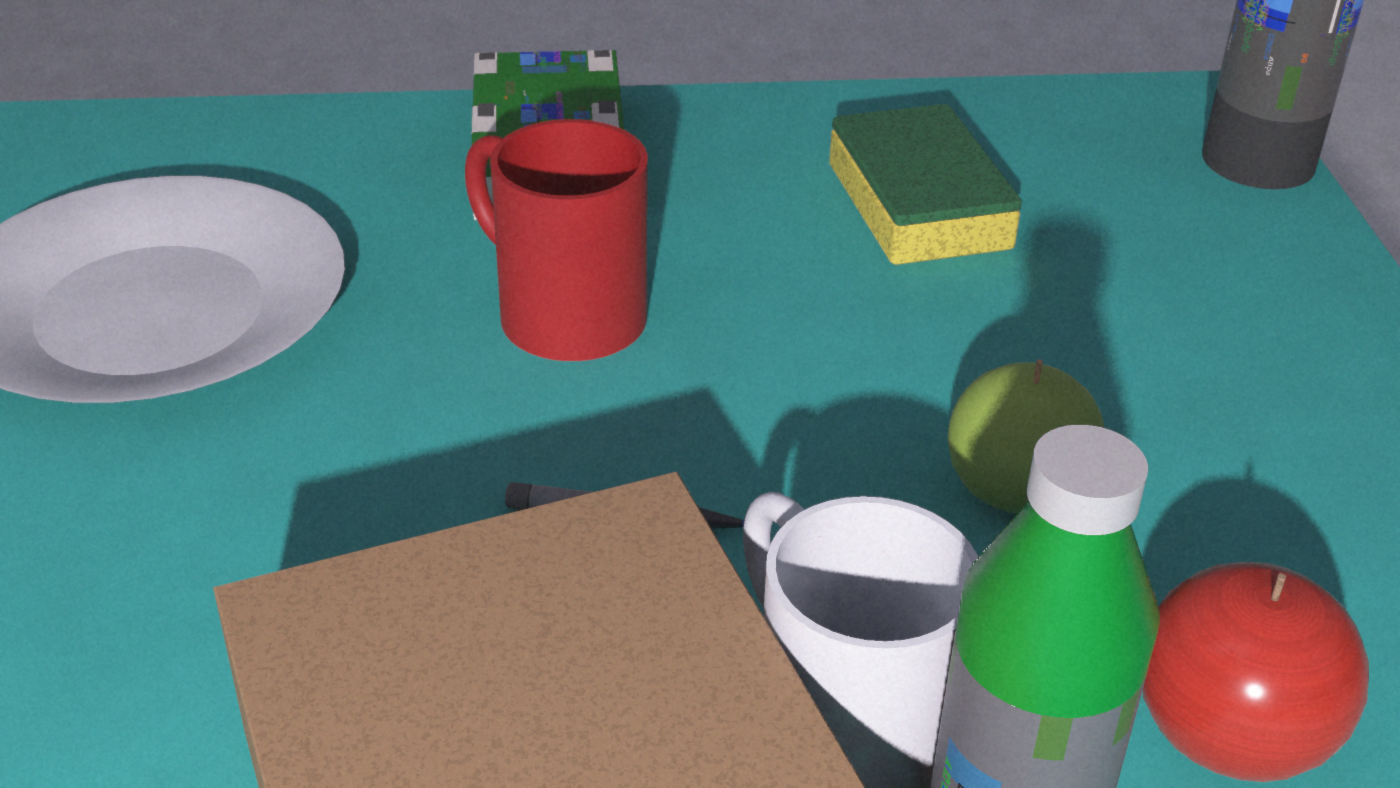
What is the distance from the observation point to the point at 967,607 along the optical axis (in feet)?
1.589

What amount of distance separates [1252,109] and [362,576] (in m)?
0.547

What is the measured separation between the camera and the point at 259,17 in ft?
9.101

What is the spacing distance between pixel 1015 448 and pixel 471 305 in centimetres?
27.7

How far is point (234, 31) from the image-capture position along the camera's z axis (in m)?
2.733

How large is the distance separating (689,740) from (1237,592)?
19.5 centimetres

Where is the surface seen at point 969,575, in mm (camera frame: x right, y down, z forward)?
(77, 52, 491)

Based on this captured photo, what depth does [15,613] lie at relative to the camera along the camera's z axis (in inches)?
25.32

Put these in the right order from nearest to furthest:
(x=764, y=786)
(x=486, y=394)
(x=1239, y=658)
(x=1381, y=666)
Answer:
(x=764, y=786) → (x=1239, y=658) → (x=1381, y=666) → (x=486, y=394)

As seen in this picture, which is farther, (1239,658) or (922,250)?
(922,250)

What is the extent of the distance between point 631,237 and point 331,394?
0.148m

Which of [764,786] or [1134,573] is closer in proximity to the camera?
[1134,573]

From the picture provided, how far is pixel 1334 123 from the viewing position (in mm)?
2571

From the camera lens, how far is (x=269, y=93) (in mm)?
2577

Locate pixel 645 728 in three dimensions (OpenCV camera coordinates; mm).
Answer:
(-16, 100, 513)

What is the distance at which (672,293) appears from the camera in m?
0.816

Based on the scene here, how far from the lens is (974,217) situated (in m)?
0.832
